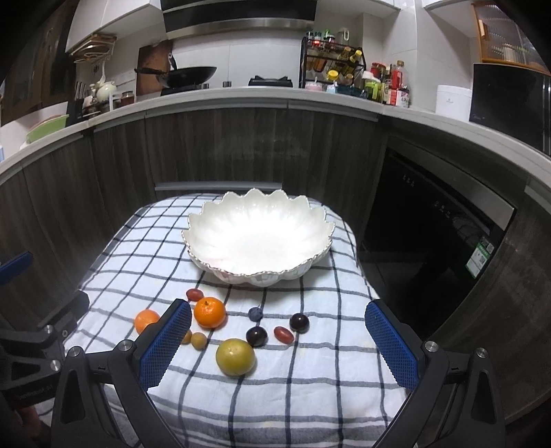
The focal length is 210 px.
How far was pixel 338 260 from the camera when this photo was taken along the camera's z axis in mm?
401

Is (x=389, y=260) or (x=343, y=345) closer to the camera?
(x=343, y=345)

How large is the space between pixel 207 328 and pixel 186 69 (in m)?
1.039

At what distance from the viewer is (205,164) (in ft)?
2.612

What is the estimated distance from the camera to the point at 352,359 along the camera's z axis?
0.773 ft

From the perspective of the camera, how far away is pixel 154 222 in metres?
0.487

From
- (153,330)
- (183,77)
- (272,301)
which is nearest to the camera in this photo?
(153,330)

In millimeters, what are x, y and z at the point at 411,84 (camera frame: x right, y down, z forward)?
(588, -674, 612)

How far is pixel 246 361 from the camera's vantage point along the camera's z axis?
0.208 m

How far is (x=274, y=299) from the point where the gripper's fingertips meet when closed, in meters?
0.209

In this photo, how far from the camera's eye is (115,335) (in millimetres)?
228

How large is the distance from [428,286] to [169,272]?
2.112ft

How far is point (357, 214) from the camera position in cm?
93.4

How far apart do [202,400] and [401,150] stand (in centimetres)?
82.5

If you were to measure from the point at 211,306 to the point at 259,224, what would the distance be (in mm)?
262

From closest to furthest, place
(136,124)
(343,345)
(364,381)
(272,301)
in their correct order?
(364,381) → (343,345) → (272,301) → (136,124)

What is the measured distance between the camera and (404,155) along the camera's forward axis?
23.20 inches

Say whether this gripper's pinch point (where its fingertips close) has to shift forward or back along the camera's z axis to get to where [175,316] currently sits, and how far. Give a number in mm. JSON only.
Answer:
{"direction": "back", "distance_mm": 43}

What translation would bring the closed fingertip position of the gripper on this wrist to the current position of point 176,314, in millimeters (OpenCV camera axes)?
(-49, 0, -42)

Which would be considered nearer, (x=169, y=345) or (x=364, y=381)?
(x=169, y=345)

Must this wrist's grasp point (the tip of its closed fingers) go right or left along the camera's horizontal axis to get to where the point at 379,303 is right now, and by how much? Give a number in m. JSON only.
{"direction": "right", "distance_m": 0.051}

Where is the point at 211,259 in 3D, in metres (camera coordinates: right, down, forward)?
(-0.126, 0.042, 0.382)

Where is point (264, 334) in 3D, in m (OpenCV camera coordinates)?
(-0.018, 0.127, 0.256)

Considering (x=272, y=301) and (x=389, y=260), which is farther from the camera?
(x=389, y=260)

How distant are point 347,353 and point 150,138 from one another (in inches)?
38.20

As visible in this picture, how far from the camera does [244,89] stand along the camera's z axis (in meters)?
0.606

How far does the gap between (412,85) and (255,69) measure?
884 mm
